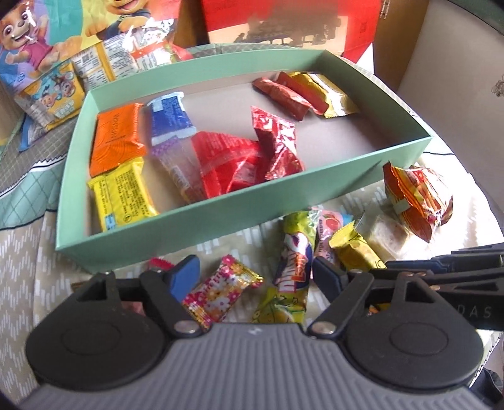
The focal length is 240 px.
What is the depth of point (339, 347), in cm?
4.9
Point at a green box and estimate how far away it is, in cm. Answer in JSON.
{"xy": [220, 217], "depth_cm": 16.6}
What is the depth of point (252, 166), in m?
0.199
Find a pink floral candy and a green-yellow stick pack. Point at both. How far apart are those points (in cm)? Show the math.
Pink floral candy: pixel (220, 292), depth: about 15.7 cm
Green-yellow stick pack: pixel (291, 268), depth: about 15.1 cm
Difference in the image plane: about 5.2 cm
Depth difference = 15.7 - 15.1 = 0.6 cm
Total distance = sqrt(difference in the image plane^2 + depth difference^2) = sqrt(5.2^2 + 0.6^2) = 5.2 cm
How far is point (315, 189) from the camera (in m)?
0.186
